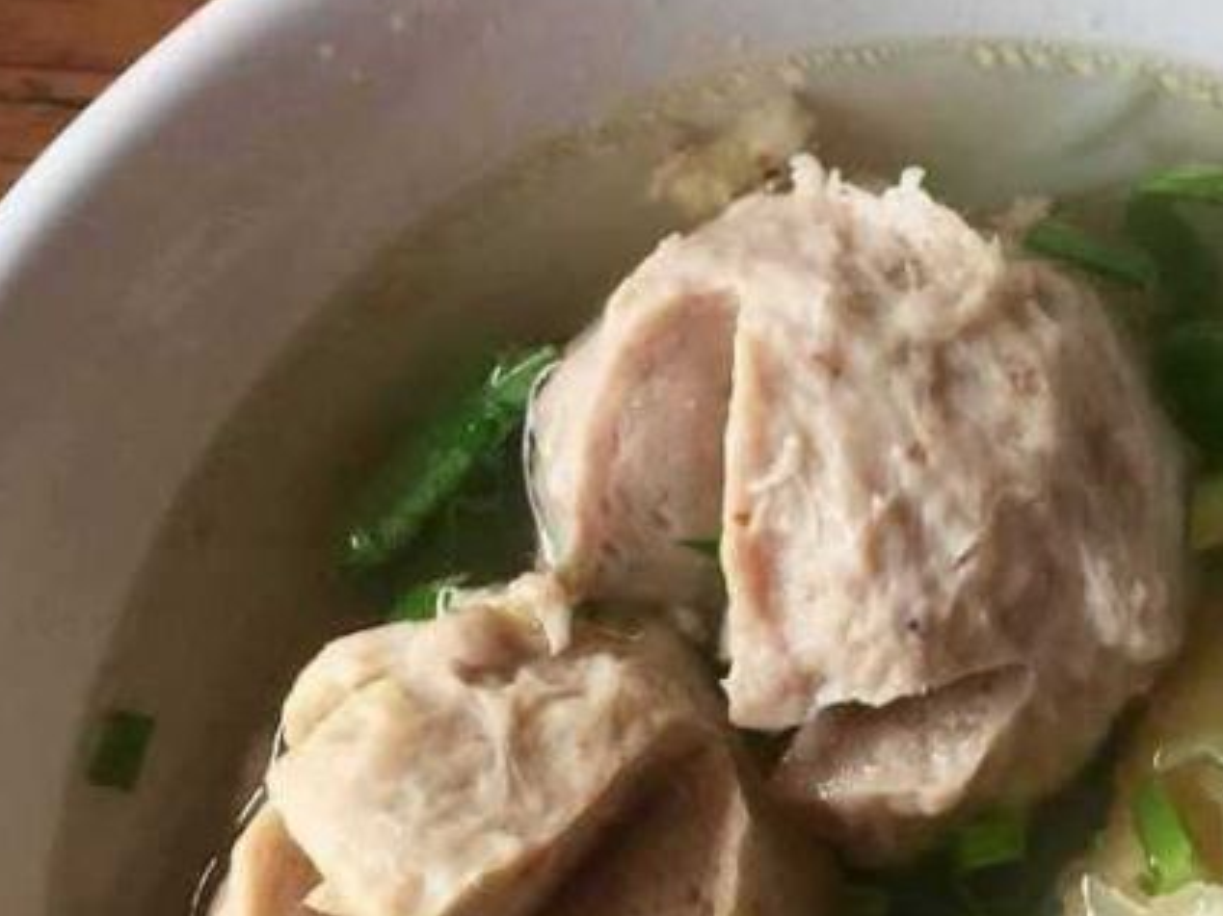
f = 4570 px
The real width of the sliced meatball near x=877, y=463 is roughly 4.5 centimeters.
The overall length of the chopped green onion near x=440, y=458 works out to 2.2 centimeters.
